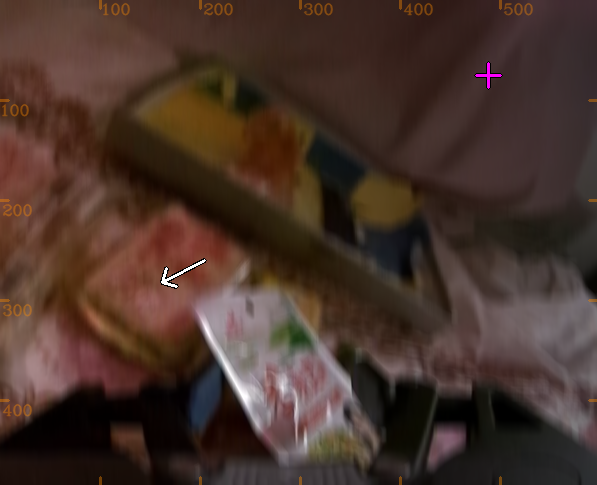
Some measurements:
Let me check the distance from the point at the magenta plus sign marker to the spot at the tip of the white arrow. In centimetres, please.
49.0
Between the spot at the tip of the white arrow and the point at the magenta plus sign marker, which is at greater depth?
point at the magenta plus sign marker
